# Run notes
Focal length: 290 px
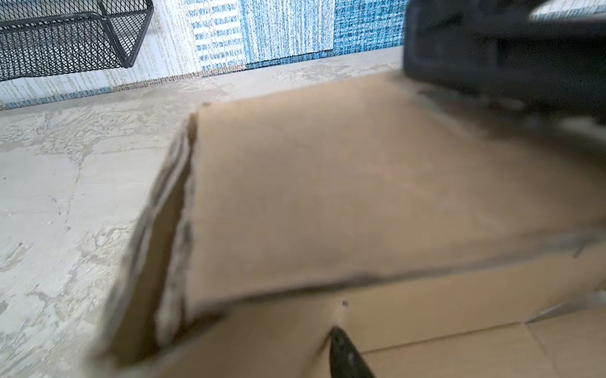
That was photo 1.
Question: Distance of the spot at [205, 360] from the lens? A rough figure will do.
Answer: 0.05 metres

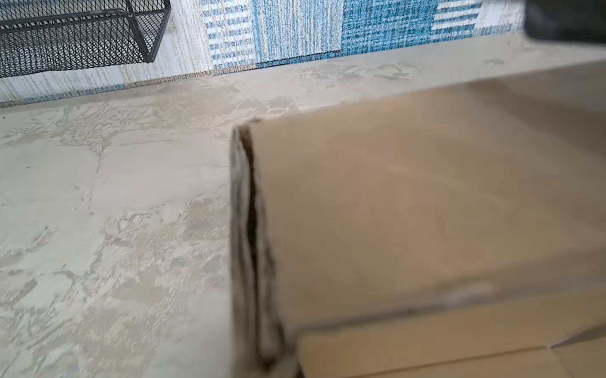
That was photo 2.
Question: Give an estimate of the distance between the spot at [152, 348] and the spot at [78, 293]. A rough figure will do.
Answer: 0.07 metres

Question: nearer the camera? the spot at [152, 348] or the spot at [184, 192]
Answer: the spot at [152, 348]

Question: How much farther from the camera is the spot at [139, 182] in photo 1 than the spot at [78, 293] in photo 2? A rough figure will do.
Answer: 0.06 metres

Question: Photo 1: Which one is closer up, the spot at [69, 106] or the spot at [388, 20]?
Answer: the spot at [69, 106]

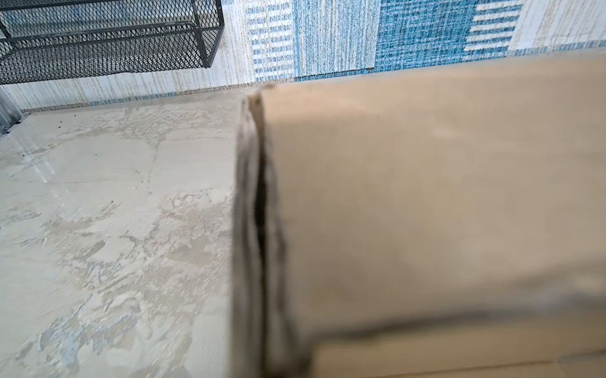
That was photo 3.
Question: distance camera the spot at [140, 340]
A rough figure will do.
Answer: 0.18 metres

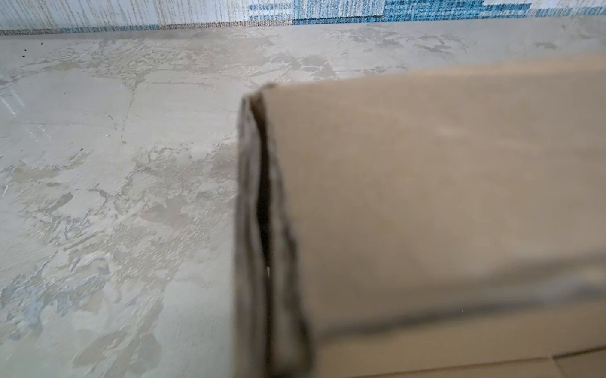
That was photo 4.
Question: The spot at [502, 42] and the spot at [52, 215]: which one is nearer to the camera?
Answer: the spot at [52, 215]

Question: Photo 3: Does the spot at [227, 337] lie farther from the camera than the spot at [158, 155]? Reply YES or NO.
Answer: NO

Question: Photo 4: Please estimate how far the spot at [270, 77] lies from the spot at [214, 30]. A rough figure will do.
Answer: 0.14 metres

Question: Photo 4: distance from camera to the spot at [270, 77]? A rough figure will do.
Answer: 0.32 metres

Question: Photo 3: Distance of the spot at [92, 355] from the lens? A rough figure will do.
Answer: 0.17 metres

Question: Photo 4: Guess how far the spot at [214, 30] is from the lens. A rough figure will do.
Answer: 0.38 metres

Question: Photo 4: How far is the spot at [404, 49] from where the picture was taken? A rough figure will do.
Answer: 0.36 metres

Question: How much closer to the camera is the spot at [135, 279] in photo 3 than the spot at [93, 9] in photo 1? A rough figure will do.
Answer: 0.08 metres

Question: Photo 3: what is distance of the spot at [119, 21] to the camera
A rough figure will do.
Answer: 0.38 metres

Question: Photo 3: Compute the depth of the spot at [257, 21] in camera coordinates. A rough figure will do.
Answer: 0.42 metres

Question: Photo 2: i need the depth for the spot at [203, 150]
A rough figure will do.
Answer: 0.29 metres

